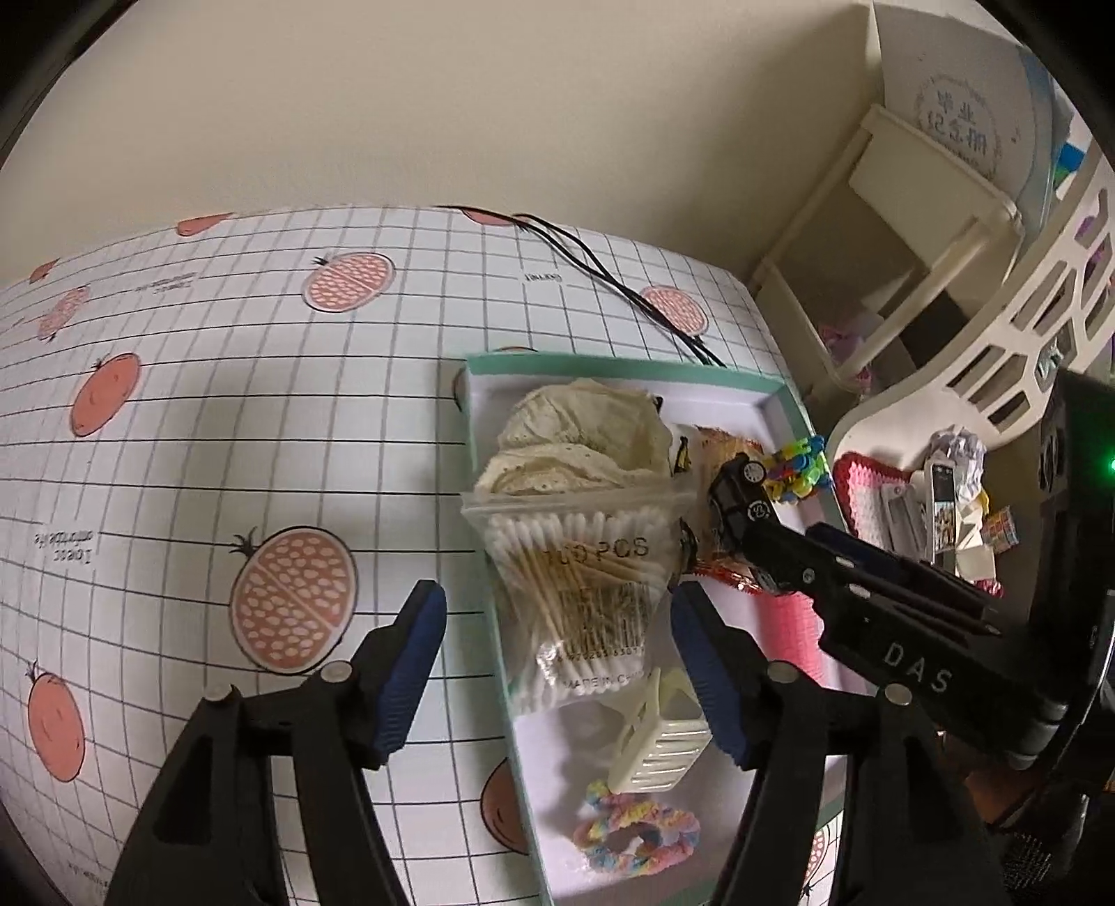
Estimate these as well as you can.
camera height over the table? It's 19.3 centimeters up.
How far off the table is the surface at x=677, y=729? Its height is 5.7 centimeters.
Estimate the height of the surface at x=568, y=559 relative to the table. Its height is 4.8 centimeters.
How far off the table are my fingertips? The drop is 6.6 centimeters.
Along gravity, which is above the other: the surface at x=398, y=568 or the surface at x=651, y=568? It's the surface at x=651, y=568.
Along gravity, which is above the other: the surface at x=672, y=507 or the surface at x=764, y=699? It's the surface at x=764, y=699.
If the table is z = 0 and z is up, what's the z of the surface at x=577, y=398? Its height is 4.3 centimeters.
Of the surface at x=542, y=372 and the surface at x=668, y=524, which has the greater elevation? It's the surface at x=668, y=524.
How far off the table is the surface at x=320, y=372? Its height is 0.0 centimeters.
